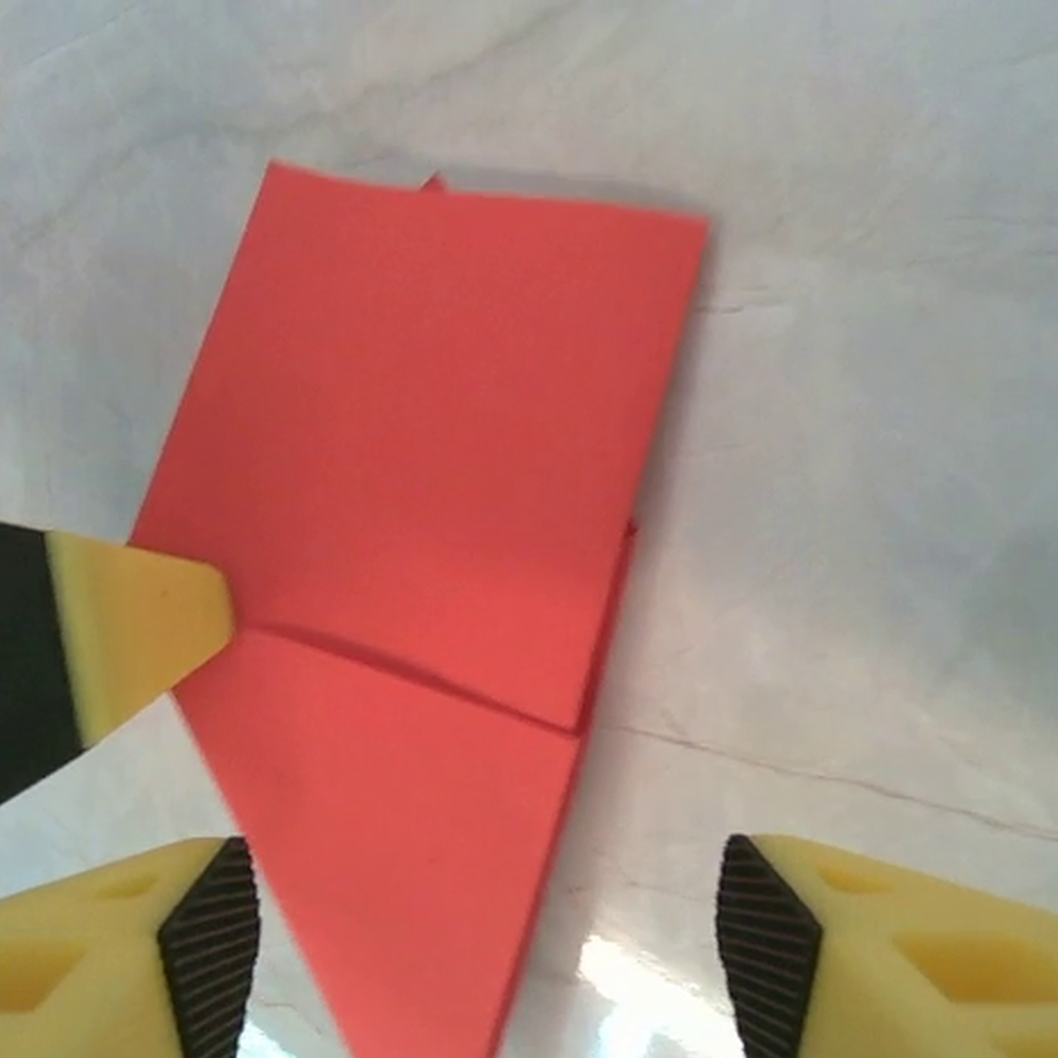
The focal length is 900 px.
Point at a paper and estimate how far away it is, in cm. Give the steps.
Pixel: (403, 460)
Endpoints: (291, 922), (466, 194)
Apparent size = sqrt((466 - 291)^2 + (922 - 194)^2) = 749 px
True size: about 15.4 cm
Distance = focal length * true size / apparent size = 900 * 15.4 / 749 = 18.5 cm
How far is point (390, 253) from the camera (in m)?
0.190
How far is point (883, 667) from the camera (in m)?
0.147
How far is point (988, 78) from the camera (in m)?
0.143
